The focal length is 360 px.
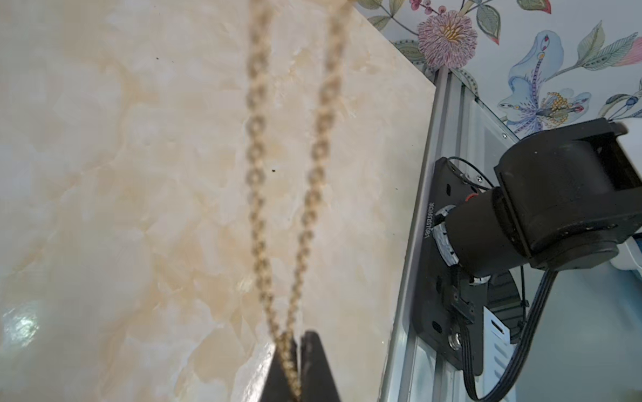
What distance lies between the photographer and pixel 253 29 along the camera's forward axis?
1.064 feet

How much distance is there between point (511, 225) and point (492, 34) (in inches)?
13.38

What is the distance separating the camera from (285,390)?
0.257ft

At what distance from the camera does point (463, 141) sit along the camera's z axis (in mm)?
485

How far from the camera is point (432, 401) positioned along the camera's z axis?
0.284 metres

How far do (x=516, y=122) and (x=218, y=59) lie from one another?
1.666 ft

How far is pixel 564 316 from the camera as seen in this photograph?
17.56 inches

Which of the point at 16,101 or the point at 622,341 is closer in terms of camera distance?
the point at 16,101

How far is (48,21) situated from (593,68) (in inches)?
24.97

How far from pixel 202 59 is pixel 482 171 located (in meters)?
0.370

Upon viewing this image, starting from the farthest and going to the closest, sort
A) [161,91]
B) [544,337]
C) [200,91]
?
1. [544,337]
2. [200,91]
3. [161,91]

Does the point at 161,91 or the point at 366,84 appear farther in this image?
the point at 366,84

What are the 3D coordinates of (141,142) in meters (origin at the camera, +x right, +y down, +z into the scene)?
(-0.113, -0.035, 0.220)

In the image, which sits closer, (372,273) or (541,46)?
(372,273)

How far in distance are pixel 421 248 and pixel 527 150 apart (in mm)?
118

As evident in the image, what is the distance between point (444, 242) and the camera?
33.9 cm

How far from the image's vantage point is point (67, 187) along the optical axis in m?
0.186

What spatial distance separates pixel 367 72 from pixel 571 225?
252mm

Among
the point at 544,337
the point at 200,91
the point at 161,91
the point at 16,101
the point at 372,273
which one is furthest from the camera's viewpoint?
the point at 544,337

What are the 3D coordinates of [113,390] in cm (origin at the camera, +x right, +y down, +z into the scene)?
(-9.5, 7.9, 17.1)

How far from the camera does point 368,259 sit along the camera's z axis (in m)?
0.299

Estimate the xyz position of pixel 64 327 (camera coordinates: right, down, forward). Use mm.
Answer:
(-117, 53, 168)

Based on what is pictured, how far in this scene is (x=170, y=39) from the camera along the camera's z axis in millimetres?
262
